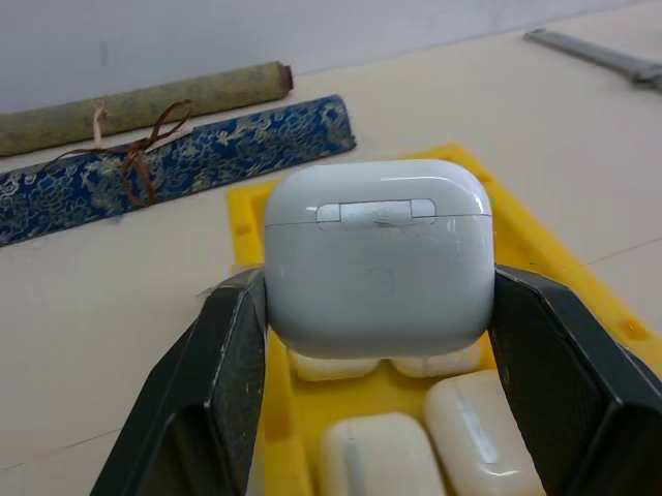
### Judge whether the bin seen at x=537, y=249 lies more than 80 mm away from the camera.
yes

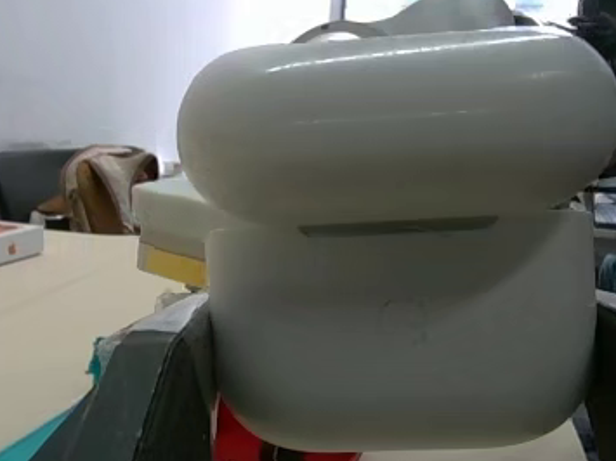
### Judge whether the point at x=547, y=203 lies more than 60 mm away from the camera.
yes

